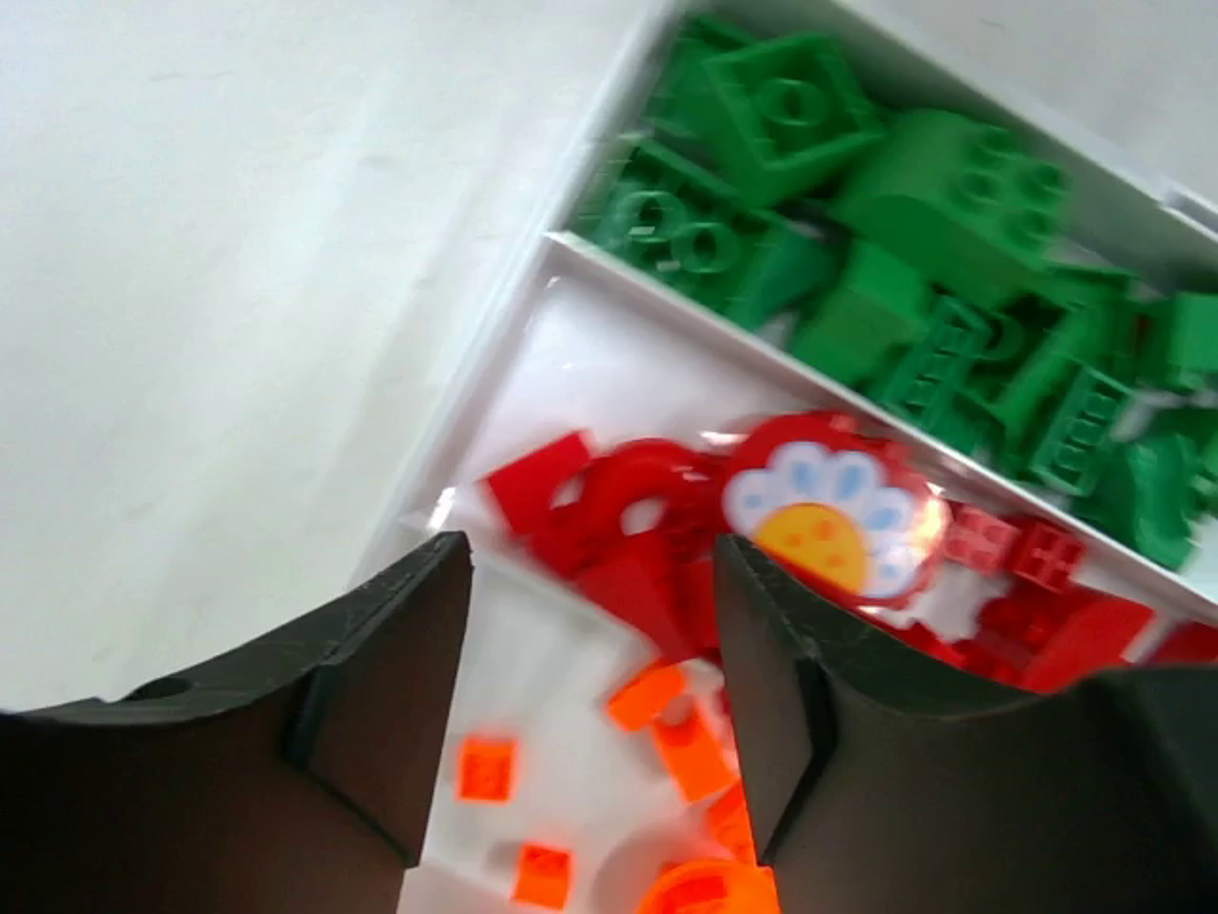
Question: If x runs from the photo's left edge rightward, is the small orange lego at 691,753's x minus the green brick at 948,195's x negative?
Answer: Yes

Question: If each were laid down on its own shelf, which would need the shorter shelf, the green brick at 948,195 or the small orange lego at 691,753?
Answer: The small orange lego

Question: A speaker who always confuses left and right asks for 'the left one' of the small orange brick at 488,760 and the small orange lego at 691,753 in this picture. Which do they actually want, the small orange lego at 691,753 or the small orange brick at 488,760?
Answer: The small orange lego

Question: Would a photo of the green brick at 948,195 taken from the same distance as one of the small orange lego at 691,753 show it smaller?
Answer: No

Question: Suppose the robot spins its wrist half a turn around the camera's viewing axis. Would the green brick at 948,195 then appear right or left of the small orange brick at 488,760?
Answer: Left

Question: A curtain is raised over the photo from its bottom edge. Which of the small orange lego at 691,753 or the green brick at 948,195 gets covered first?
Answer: The small orange lego

